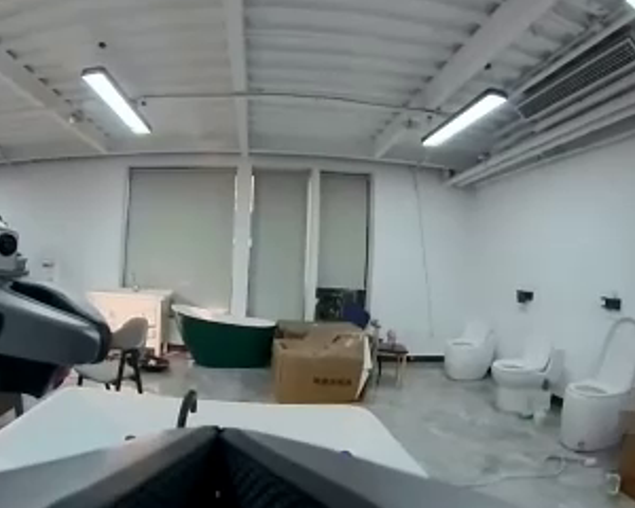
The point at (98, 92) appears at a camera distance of 2.0 meters.
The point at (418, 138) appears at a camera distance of 4.2 meters.
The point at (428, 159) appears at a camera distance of 4.5 meters.
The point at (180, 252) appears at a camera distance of 4.2 meters.
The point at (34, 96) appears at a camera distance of 2.0 meters.
